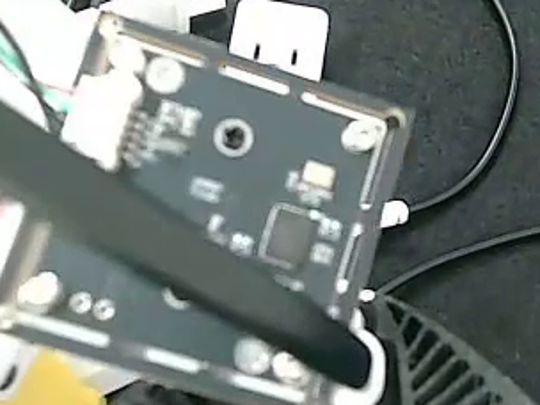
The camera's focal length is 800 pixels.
### In this picture, how far from the camera is the surface at [444, 169]?
The depth is 26.3 cm.

### camera to the surface at [492, 201] distance pls
Close to 25.8 cm.

### Distance of the surface at [444, 169] relative to the surface at [436, 82]?
It comes to 3.5 cm.

### How far does the camera sit from the surface at [480, 320]?
Roughly 24.0 cm.

### Camera distance of the surface at [436, 82]?
Around 27.8 cm.

